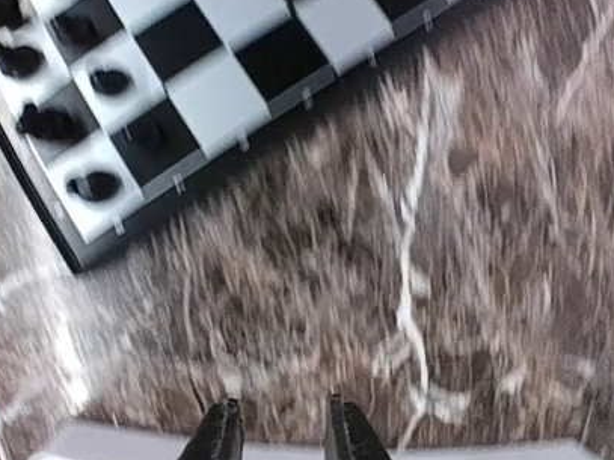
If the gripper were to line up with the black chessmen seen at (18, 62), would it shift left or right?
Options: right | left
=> left
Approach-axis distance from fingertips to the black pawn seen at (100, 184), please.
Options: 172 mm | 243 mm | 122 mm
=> 122 mm
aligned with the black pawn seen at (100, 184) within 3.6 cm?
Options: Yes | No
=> No
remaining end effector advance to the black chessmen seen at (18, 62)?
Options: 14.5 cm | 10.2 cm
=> 14.5 cm
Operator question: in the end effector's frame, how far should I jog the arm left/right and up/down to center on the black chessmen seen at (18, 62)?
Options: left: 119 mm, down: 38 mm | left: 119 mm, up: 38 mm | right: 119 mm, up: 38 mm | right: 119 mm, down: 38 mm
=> left: 119 mm, up: 38 mm
